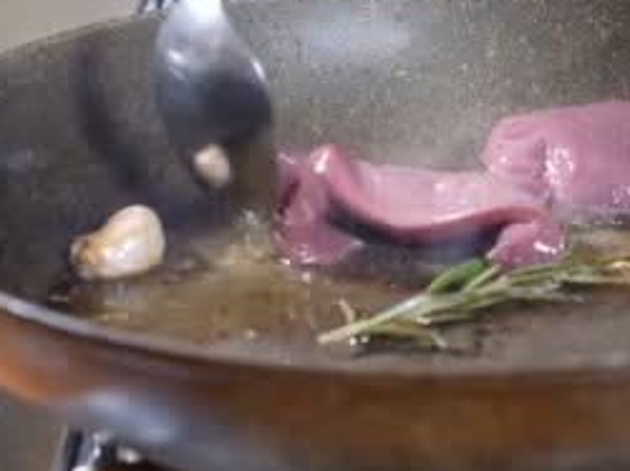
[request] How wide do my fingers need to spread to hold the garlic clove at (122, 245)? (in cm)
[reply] 1.5 centimeters
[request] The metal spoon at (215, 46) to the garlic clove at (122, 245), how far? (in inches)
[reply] 2.3 inches
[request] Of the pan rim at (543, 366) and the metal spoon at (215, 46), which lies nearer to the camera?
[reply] the pan rim
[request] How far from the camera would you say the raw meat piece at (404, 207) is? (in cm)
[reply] 74.1 centimeters
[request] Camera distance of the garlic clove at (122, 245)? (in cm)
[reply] 71.6 centimeters
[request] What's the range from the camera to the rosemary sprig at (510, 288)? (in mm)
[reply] 698 millimeters
